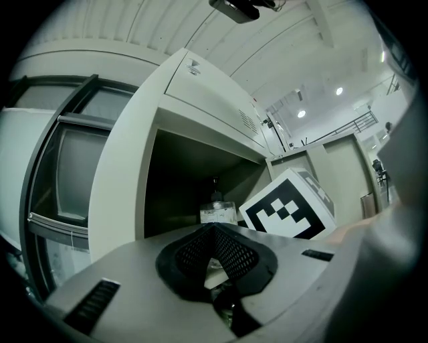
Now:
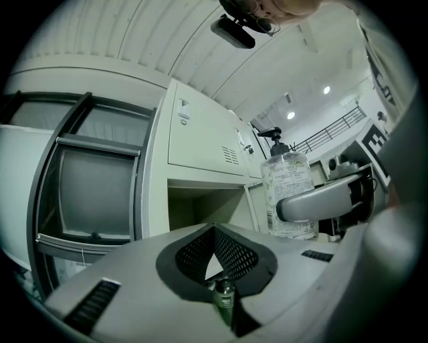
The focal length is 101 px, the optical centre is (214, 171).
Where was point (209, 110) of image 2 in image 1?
[223, 78]
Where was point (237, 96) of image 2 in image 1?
[249, 85]
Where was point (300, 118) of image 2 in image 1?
[311, 118]
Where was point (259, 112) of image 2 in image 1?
[268, 106]
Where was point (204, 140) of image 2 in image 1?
[217, 95]
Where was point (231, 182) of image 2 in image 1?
[253, 149]
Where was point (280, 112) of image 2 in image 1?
[291, 110]
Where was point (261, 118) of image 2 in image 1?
[271, 113]
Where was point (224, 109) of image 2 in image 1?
[238, 85]
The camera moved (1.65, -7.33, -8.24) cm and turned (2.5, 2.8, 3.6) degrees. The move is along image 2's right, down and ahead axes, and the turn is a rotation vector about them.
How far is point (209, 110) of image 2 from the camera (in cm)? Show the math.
In image 1: (223, 78)
Lens distortion: too large to triangulate
Depth by eye ≈ 40.1 cm
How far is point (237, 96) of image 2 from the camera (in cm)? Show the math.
In image 1: (249, 85)
Lens distortion: too large to triangulate
Depth by eye ≈ 139.4 cm
